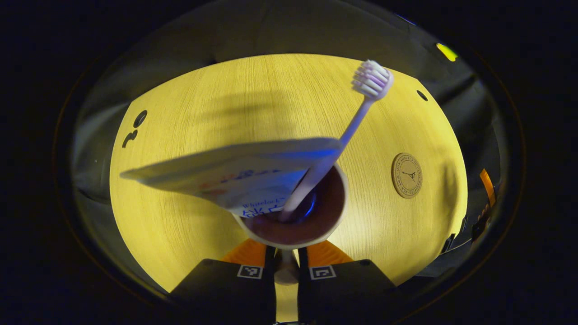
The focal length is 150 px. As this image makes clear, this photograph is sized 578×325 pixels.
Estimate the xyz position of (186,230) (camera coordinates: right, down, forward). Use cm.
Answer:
(-14.8, 10.7, 15.2)

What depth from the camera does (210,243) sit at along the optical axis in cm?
15.2

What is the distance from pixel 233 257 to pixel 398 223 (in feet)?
0.832

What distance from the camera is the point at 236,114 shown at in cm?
20.2

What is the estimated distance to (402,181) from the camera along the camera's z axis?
0.633 feet

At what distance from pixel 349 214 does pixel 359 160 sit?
0.298ft

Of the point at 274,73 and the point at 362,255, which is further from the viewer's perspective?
the point at 274,73

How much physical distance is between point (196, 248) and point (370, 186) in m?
0.281

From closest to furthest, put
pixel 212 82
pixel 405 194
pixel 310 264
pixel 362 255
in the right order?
pixel 310 264 → pixel 362 255 → pixel 405 194 → pixel 212 82

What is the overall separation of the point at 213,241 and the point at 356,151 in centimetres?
25.5

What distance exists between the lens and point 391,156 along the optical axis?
0.205 meters

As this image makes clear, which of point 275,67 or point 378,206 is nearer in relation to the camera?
point 378,206

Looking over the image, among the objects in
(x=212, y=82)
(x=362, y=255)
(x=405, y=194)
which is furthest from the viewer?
(x=212, y=82)

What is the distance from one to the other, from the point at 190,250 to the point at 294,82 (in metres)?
0.365

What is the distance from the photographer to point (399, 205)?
7.32 inches

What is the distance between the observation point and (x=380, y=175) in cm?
19.5

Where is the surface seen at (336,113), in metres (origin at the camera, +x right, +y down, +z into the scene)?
(0.079, -0.098, 0.215)

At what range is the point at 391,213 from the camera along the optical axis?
0.182 m

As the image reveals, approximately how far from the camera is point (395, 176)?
0.194m

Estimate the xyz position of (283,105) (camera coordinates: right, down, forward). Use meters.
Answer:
(-0.007, -0.108, 0.211)

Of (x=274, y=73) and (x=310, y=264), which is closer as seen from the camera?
(x=310, y=264)

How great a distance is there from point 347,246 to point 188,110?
14.30 inches

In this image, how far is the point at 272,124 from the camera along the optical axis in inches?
7.93
